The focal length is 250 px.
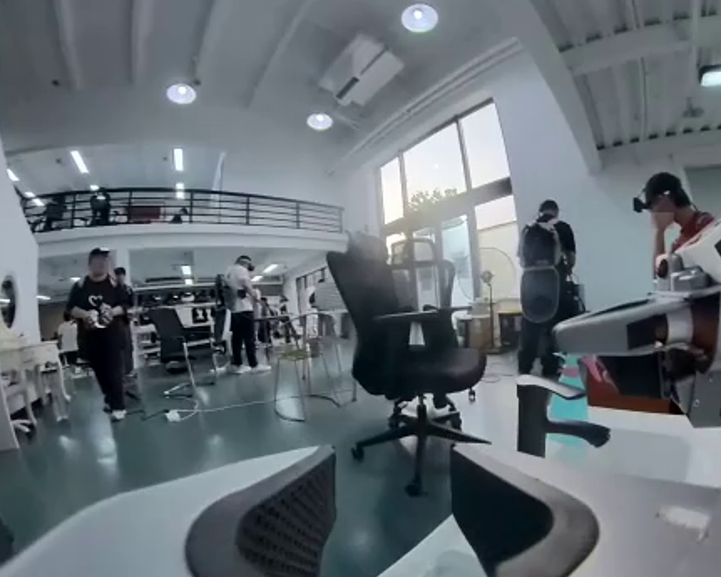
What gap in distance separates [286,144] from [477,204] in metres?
4.893

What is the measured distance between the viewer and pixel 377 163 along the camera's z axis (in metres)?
6.289

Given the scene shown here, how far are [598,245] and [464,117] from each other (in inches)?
135.78

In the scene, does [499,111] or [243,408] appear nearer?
[243,408]

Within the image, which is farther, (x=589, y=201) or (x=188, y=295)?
(x=188, y=295)

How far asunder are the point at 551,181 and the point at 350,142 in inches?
201.76

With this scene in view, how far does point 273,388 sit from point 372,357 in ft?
6.296

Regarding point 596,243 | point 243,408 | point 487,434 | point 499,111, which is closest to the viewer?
point 487,434

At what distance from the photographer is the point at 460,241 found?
4501mm

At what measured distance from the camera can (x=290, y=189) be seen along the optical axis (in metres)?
6.335

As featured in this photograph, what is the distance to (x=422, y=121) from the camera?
4.789 meters

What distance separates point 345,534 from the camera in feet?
2.032

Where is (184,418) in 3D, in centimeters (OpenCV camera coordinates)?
(-148.3, 102.1, 172.1)

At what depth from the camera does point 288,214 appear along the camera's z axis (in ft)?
20.112

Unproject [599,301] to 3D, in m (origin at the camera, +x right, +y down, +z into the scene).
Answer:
(2.826, 0.070, 2.255)

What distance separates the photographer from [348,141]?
643.1 centimetres

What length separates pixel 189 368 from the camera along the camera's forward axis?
2.286m

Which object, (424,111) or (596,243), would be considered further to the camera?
(424,111)

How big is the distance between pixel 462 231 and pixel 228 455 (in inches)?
184.34

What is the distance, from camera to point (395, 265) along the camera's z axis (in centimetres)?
153.2

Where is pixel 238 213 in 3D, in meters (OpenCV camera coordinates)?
(-2.807, -1.766, 5.600)

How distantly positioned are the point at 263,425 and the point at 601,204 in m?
4.141

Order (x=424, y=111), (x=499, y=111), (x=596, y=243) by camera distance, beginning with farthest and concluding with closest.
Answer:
(x=424, y=111)
(x=499, y=111)
(x=596, y=243)
